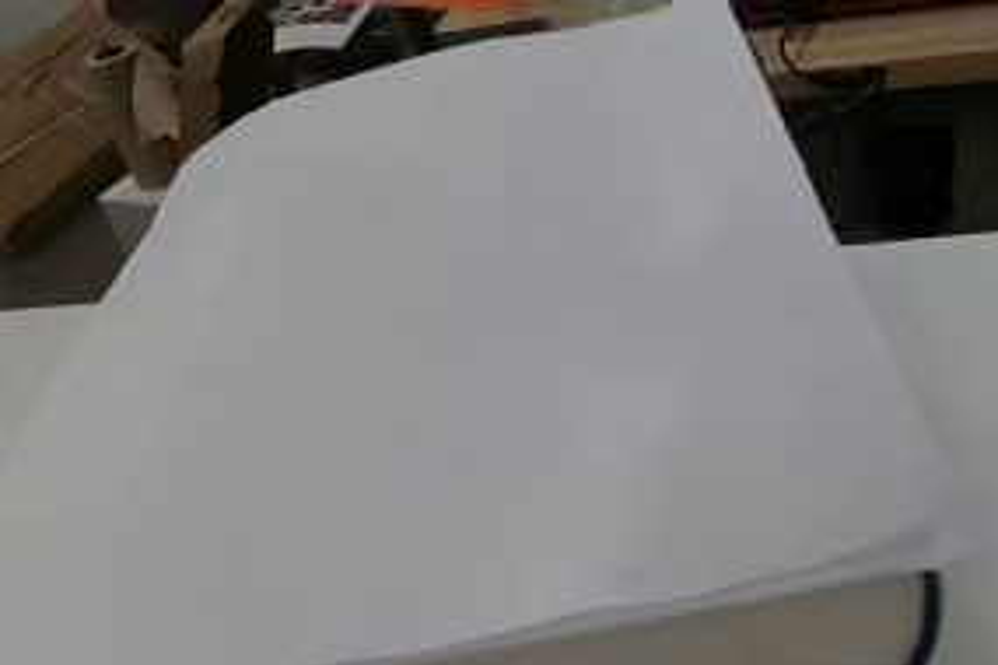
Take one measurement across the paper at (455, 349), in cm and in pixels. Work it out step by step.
True size ≈ 21.5 cm
Edge pixels: (32, 427), (848, 277)
Size in the image = √((848 - 32)² + (427 - 277)²) = 830 px
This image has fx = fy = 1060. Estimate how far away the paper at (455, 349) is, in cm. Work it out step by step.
Distance = focal length · true size / size in the image = 1060 · 21.5 / 830 = 27.5 cm
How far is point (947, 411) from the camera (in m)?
0.447
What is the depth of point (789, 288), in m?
0.254
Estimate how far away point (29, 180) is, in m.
2.388
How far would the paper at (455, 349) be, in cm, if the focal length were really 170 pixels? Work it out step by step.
Distance = focal length · true size / size in the image = 170 · 21.5 / 830 = 4.4 cm
